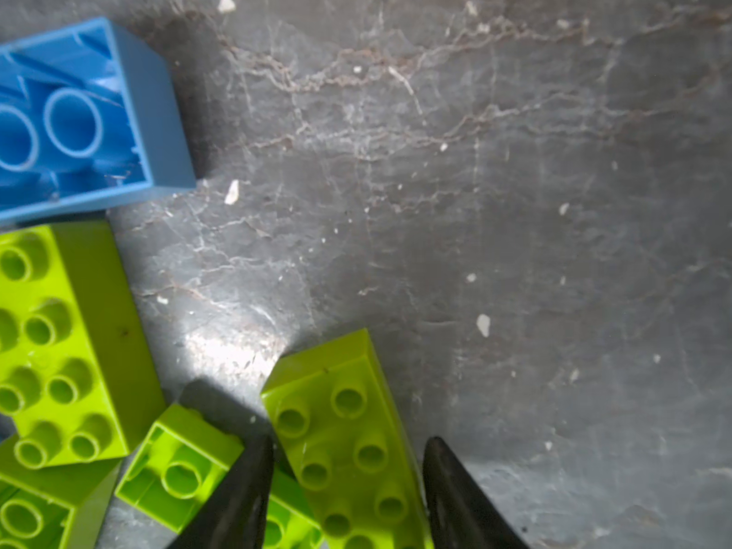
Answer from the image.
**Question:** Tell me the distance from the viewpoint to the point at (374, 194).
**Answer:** 8.9 cm.

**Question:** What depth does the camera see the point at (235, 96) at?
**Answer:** 8.4 cm.

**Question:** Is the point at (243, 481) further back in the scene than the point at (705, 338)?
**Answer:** No.

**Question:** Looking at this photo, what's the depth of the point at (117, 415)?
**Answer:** 8.4 cm.

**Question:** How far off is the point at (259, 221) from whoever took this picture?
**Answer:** 9.0 cm.

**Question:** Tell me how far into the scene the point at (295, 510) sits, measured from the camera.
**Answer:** 9.5 cm.

